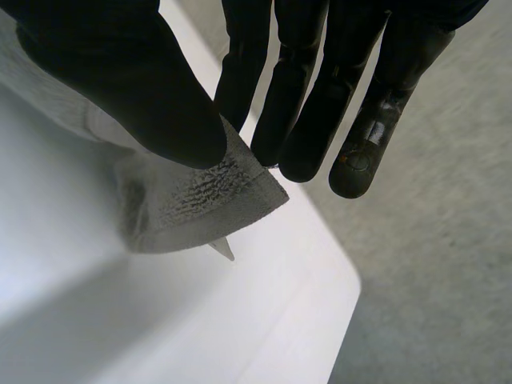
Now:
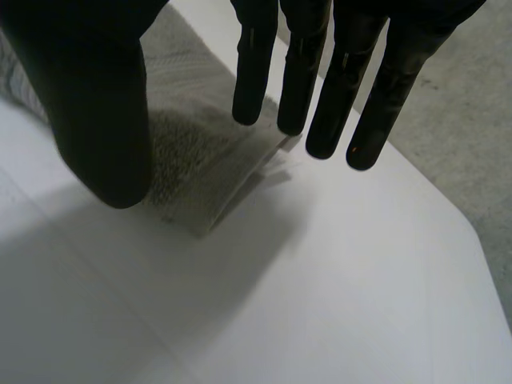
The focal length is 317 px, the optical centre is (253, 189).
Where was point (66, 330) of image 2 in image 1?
[65, 324]
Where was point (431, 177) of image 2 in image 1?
[341, 241]
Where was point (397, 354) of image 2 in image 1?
[223, 360]
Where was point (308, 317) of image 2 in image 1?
[176, 333]
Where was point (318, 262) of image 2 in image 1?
[195, 305]
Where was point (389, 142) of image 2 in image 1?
[316, 208]
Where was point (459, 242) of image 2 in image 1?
[332, 297]
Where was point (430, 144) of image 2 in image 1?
[343, 218]
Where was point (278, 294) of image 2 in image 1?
[163, 320]
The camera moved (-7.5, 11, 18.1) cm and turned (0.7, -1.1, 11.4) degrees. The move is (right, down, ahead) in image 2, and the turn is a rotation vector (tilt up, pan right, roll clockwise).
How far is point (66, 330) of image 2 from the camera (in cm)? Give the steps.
In image 1: (65, 324)
Lens distortion: small
Corrected for the turn = (65, 324) rotated by (-0.7, 1.1, -11.4) degrees = (102, 361)
Parallax in x = 102 − 66 = 36 px
Pixels from centre = 102 − 253 = -151 px
Depth = (focal length × move right − pixels from centre × move ahead) ÷ parallax = (317 × (-7.5) − (-151) × 18.1) ÷ 36 = (-2377.5 − (-2733.1)) ÷ 36 = 355.6 ÷ 36 = 9.9 cm
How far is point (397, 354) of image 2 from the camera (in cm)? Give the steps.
In image 1: (223, 360)
Lens distortion: small
Corrected for the turn = (223, 360) rotated by (-0.7, 1.1, -11.4) degrees = (264, 367)
Parallax in x = 264 − 397 = -133 px
Pixels from centre = 264 − 253 = 11 px
Depth = (focal length × move right − pixels from centre × move ahead) ÷ parallax = (317 × (-7.5) − 11 × 18.1) ÷ (-133) = (-2377.5 − 199.1) ÷ (-133) = -2576.6 ÷ (-133) = 19.4 cm
